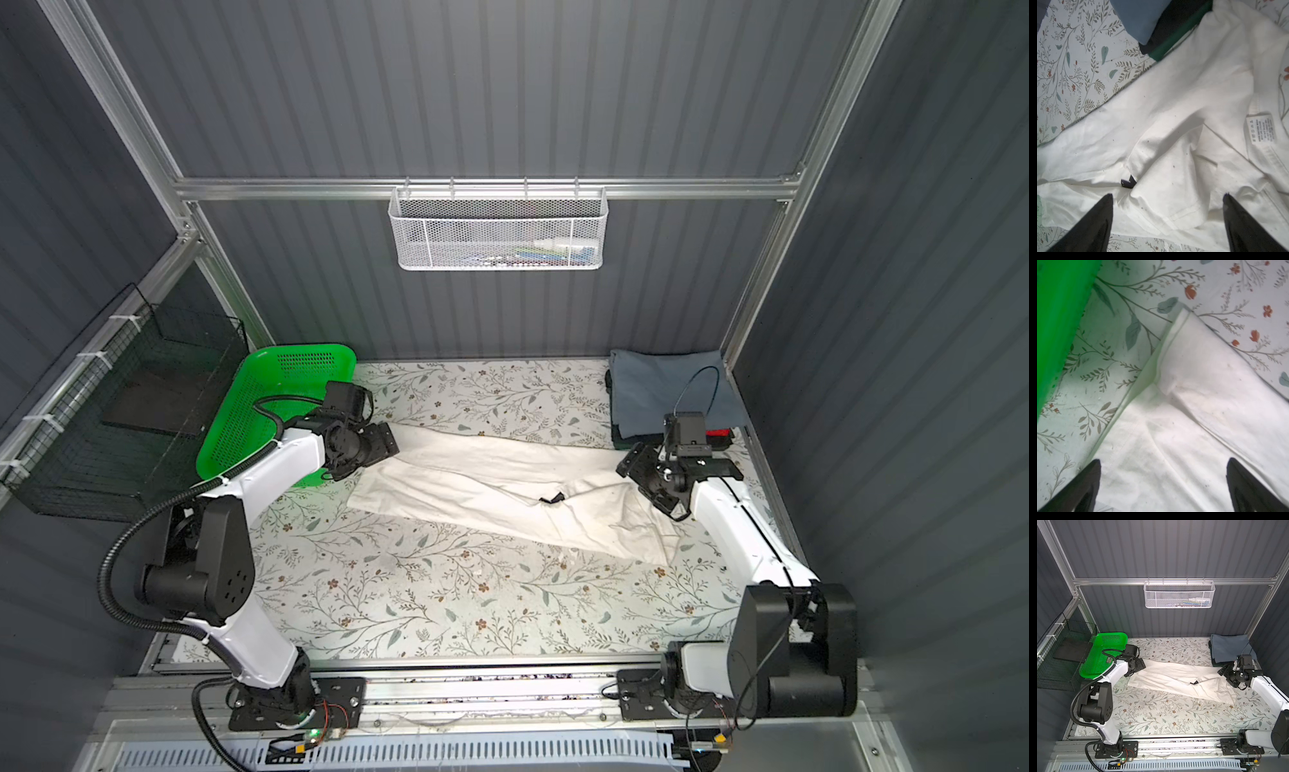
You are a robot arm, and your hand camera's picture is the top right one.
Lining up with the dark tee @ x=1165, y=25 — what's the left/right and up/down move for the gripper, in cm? Left 0 cm, up 11 cm.
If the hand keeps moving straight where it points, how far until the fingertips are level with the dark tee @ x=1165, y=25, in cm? 13 cm.
